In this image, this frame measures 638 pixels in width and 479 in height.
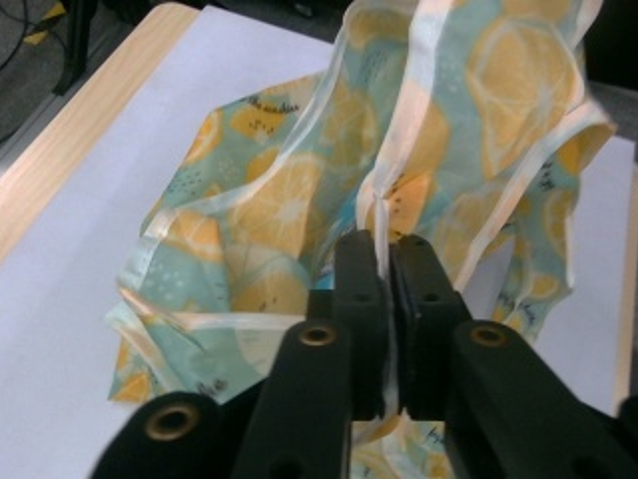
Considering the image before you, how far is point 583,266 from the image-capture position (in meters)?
0.381

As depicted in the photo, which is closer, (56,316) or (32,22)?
(56,316)

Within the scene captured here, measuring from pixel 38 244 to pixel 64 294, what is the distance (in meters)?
0.054

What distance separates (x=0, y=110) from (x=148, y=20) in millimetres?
980

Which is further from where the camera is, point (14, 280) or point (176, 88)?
point (176, 88)

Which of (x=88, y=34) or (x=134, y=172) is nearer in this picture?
(x=134, y=172)

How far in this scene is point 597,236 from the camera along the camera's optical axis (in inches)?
15.54

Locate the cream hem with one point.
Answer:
(381, 220)

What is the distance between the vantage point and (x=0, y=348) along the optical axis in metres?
0.333

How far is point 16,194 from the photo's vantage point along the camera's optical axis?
0.398m

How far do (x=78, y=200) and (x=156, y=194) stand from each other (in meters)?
0.067

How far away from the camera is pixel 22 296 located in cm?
35.0

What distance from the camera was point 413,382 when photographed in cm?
7.8

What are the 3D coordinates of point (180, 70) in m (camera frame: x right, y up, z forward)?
(-0.145, 0.177, 0.458)

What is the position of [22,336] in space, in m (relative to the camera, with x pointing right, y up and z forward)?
(-0.227, -0.074, 0.337)

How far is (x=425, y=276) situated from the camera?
0.086m

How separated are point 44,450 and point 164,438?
1.078 ft

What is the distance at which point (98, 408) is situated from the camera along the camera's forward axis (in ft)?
1.042
